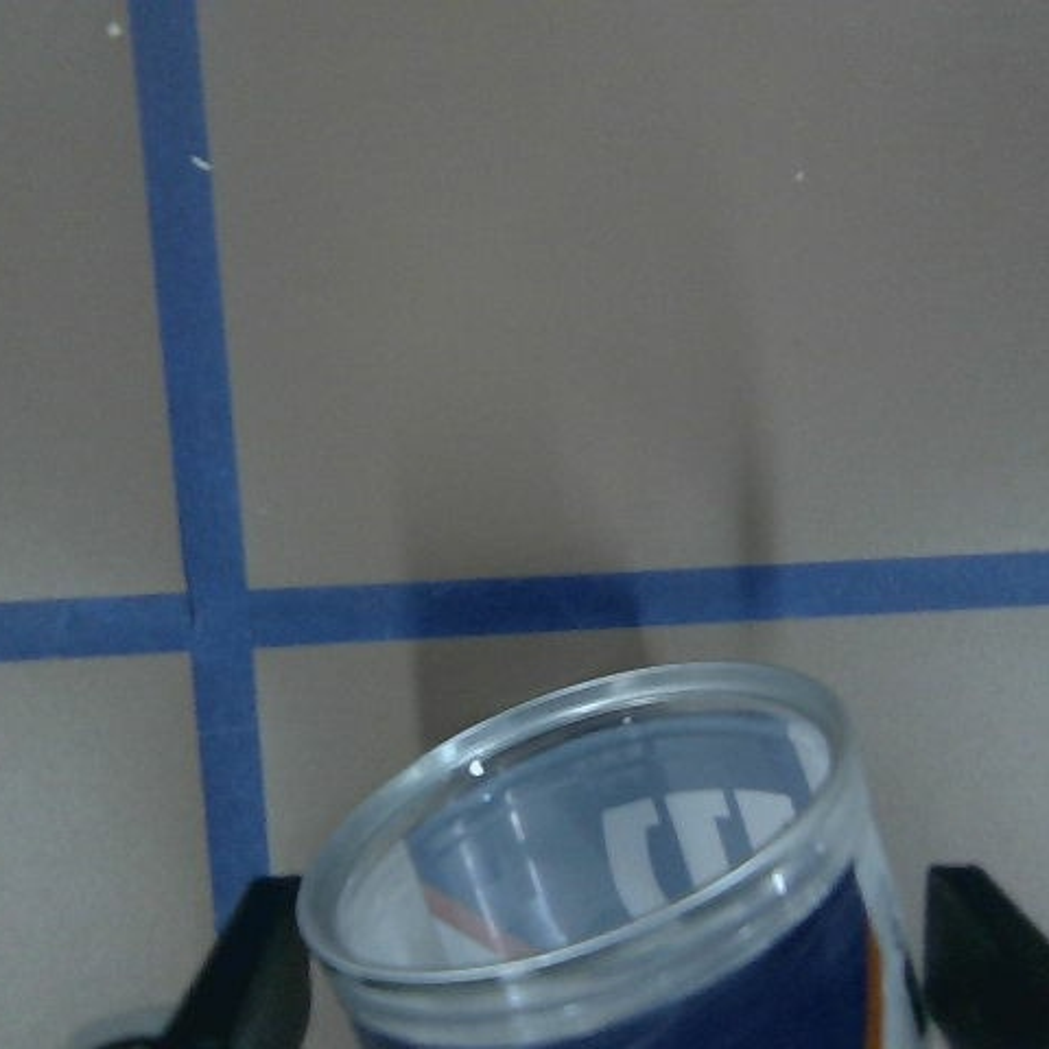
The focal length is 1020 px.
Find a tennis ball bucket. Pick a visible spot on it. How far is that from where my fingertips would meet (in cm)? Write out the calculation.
Where the fingertips would meet: at (608, 893), depth ~ 16.0 cm
Tennis ball bucket: at (632, 862), depth ~ 16.0 cm
Ahead = object depth - fingertip depth = 16.0 - 16.0 = 0.0 cm
Right of the fingertips ~ 0.4 cm
Down from the fingertips ~ -0.5 cm
Distance = sqrt(ahead**2 + right**2 + down**2) = sqrt(0.0**2 + 0.4**2 + (-0.5)**2) = 0.6 cm
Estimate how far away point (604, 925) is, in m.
0.155
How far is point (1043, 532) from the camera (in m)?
0.180
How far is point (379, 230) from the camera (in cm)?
16.2
